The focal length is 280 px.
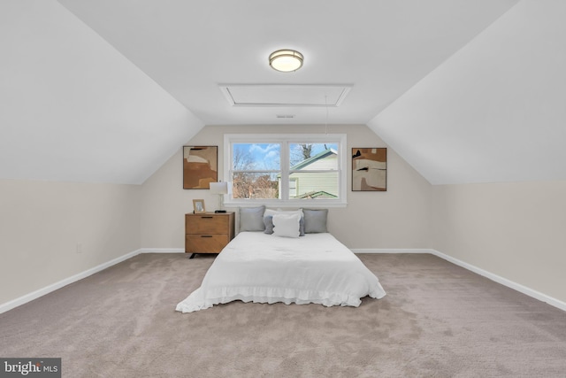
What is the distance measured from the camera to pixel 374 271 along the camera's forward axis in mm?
3729

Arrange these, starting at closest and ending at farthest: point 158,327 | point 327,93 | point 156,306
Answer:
point 158,327 → point 156,306 → point 327,93

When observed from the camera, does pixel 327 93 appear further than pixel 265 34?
Yes

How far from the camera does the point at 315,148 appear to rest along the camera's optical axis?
5008mm

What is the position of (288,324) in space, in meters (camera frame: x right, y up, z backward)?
(0.05, -1.09, -2.26)

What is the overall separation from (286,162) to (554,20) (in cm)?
370

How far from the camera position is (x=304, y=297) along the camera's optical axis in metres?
2.68

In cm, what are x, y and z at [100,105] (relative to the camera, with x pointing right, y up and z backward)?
(-170, 78, -261)

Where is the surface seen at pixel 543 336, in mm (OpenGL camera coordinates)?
(1912, -1084, -2055)

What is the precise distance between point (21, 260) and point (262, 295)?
7.52 ft

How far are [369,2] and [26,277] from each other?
3.72 m

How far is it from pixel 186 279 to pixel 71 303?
1.12 m

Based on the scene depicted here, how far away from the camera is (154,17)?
73.9 inches

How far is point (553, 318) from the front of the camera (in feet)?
7.72

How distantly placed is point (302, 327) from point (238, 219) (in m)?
2.84

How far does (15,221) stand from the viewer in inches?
102

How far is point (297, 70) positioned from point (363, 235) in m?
3.12

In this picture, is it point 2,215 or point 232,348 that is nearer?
point 232,348

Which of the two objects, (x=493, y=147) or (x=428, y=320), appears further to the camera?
(x=493, y=147)

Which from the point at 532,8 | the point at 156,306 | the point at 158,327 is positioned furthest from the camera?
the point at 156,306

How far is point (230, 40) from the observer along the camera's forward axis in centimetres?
217

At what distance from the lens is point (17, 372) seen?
1.68 m

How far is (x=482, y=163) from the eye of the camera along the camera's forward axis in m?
3.25
